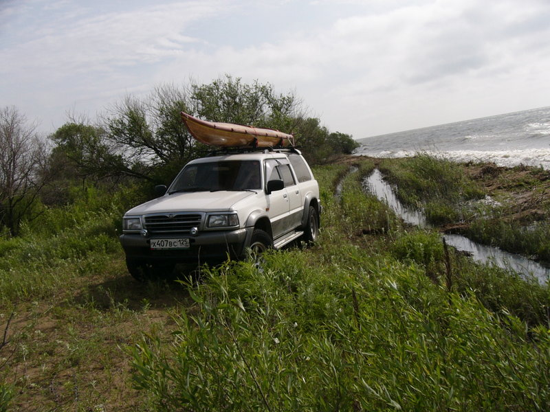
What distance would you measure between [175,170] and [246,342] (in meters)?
12.1

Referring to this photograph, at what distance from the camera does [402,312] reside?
2836 millimetres

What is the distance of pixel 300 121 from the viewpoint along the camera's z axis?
1141 inches

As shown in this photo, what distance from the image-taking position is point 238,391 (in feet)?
6.54

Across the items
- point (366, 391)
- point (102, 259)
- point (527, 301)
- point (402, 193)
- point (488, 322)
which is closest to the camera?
point (366, 391)

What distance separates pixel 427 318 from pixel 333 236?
6.51 m

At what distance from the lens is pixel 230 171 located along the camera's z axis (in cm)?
709

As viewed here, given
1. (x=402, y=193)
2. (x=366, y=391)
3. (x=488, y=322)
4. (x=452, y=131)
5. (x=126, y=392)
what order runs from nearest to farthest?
(x=366, y=391) → (x=488, y=322) → (x=126, y=392) → (x=402, y=193) → (x=452, y=131)

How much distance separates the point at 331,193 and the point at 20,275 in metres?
10.4

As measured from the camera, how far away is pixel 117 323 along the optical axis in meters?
4.77

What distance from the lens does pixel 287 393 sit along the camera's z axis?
2.08 m

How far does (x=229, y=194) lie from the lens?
20.9ft

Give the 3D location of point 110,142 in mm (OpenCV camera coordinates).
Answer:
(-5995, -2315, 15742)

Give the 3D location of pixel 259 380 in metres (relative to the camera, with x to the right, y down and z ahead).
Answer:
(-0.07, 0.83, 2.06)

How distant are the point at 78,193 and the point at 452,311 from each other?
19.1 m

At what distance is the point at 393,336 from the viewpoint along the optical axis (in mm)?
2387

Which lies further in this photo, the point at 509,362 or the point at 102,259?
the point at 102,259

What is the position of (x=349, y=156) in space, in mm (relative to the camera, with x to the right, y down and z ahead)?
(8680, -5800, 50312)

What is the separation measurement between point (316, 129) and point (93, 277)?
3222 cm

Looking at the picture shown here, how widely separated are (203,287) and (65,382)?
1354 mm

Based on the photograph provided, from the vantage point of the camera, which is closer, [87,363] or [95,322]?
[87,363]

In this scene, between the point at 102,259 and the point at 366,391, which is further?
the point at 102,259

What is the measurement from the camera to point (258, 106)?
59.3 ft
